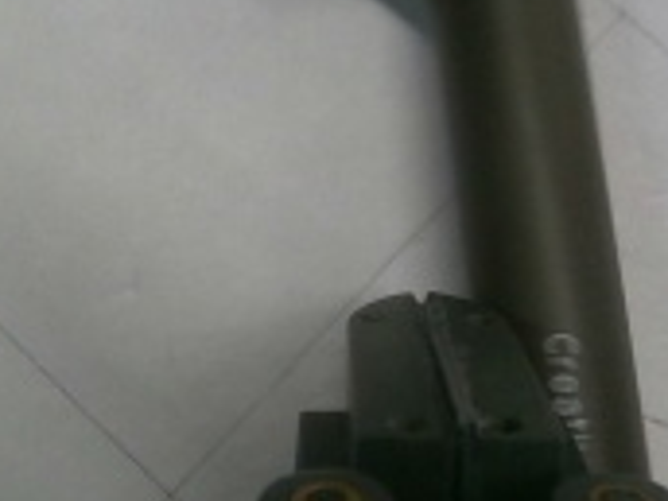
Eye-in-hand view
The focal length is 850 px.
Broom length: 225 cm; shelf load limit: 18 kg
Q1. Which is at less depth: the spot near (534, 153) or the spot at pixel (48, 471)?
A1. spot near (534, 153)

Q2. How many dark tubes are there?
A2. One dark tube

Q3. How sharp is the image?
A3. It is blurry and low in detail.

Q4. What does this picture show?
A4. A dark tube with pale lettering lies beside black gripper jaws, over a pale surface crossed by thin dark lines.

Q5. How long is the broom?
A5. 225 cm

